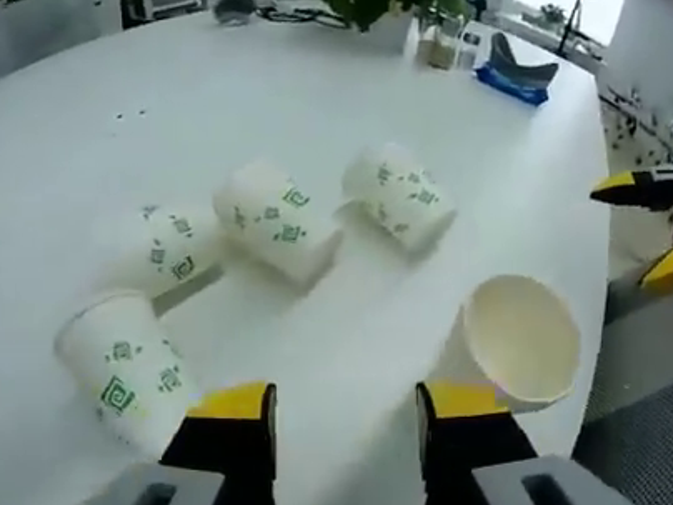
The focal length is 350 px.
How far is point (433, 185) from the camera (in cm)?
28.0
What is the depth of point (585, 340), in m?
0.248
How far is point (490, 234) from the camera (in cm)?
33.3
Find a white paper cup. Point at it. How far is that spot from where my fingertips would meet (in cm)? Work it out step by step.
Where the fingertips would meet: pixel (336, 355), depth ≈ 12.4 cm
White paper cup: pixel (385, 179), depth ≈ 27.6 cm
Ahead = object depth − fingertip depth = 27.6 − 12.4 = 15.2 cm
Right of the fingertips ≈ 3.6 cm
Down from the fingertips ≈ -8.3 cm
Straight-line distance = √(ahead² + right² + down²) = √(15.2² + 3.6² + (-8.3)²) = 17.7 cm
